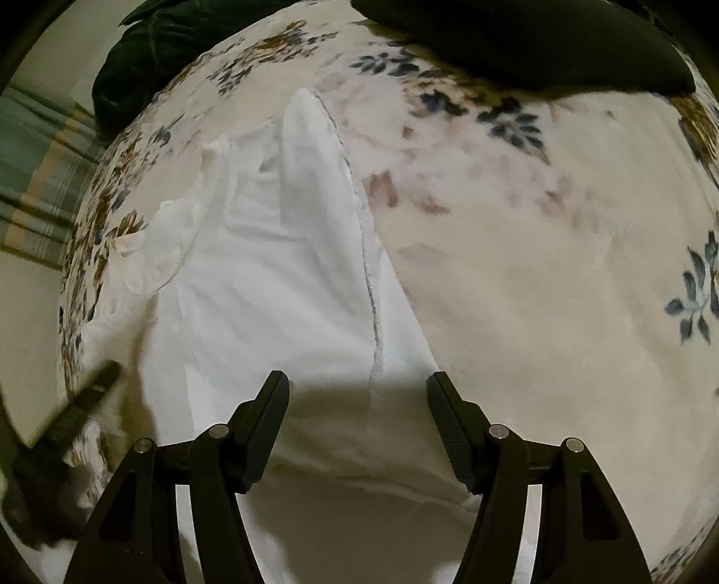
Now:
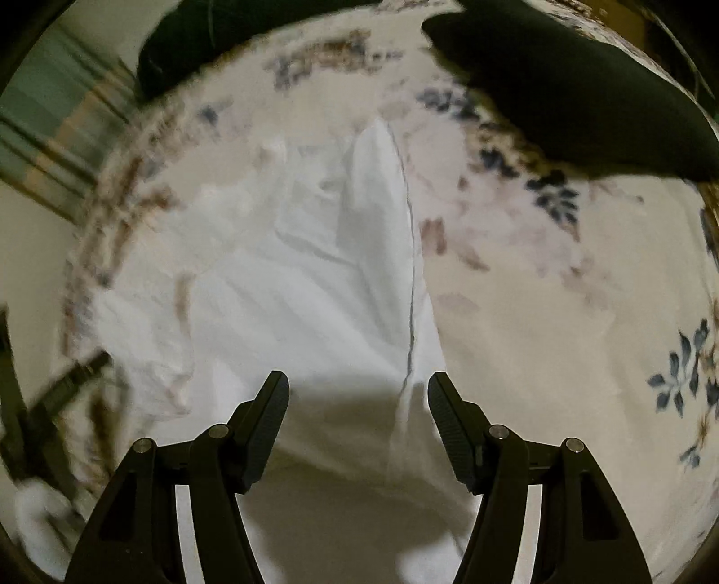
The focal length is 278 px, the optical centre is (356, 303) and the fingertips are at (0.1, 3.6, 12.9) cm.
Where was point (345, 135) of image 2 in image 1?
[280, 114]
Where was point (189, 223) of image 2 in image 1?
[151, 239]
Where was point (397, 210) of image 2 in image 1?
[332, 169]
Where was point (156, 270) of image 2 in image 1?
[127, 292]
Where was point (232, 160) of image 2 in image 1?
[184, 170]
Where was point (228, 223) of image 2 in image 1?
[183, 230]
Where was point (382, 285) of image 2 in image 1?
[328, 248]
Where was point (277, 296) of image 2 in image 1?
[232, 291]
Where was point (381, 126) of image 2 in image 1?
[306, 93]
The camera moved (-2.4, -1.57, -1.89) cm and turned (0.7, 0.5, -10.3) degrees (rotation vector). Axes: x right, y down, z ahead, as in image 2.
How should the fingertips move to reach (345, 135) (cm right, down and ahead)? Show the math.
Same point in image 1: (280, 114)
Lens distortion: too large to triangulate
Depth ≈ 20.4 cm
Right of the camera ≈ -0.9 cm
Down from the camera ≈ -14.3 cm
From the fingertips = (right, down, depth) - fingertips = (-0.9, -14.3, 20.4) - (0.1, 3.6, 12.9) = (-1.0, -17.9, 7.5) cm
Between the fingers? no
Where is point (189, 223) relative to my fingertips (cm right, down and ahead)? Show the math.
Same point in image 1: (151, 239)
Lens distortion: too large to triangulate
Depth ≈ 23.2 cm
Right of the camera ≈ -16.6 cm
Down from the camera ≈ -8.0 cm
From the fingertips = (right, down, depth) - fingertips = (-16.6, -8.0, 23.2) - (0.1, 3.6, 12.9) = (-16.7, -11.6, 10.3) cm
Between the fingers? no
